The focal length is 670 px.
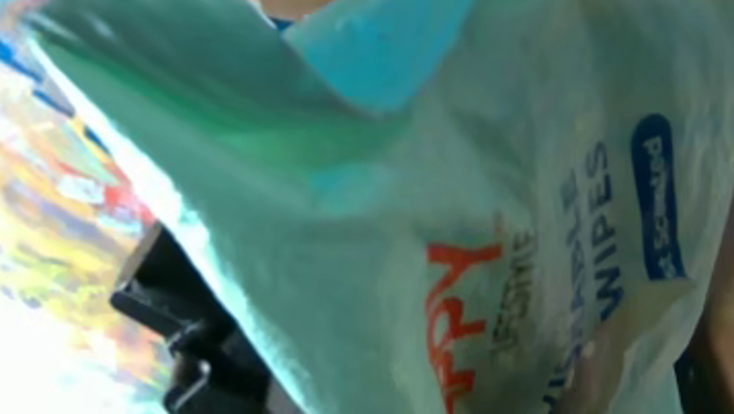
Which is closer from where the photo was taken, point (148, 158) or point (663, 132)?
point (148, 158)

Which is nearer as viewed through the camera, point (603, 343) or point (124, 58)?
point (124, 58)

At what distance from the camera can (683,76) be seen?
8.9cm

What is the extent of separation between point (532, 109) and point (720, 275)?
399mm

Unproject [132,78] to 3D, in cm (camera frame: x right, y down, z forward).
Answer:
(-2.0, -1.1, 5.9)

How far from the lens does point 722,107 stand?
0.304 ft

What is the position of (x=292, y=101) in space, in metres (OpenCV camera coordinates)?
(-0.007, -0.010, 0.061)

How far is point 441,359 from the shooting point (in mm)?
71

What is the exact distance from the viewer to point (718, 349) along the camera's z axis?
404 mm

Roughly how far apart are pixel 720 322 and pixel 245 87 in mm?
427

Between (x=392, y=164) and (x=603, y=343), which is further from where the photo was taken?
(x=603, y=343)

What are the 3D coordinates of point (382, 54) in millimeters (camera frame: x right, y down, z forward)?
(2, -16, 69)

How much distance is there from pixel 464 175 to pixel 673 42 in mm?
42

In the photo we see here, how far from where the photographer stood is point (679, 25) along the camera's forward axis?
0.087m

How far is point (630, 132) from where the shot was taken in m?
0.088

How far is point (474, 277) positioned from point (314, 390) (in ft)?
0.067

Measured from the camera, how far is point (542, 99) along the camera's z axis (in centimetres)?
7.7

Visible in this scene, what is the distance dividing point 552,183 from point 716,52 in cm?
3.6

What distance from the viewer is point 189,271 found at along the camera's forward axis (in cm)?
44.0

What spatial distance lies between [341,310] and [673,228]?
0.057m

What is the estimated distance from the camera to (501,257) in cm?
7.2
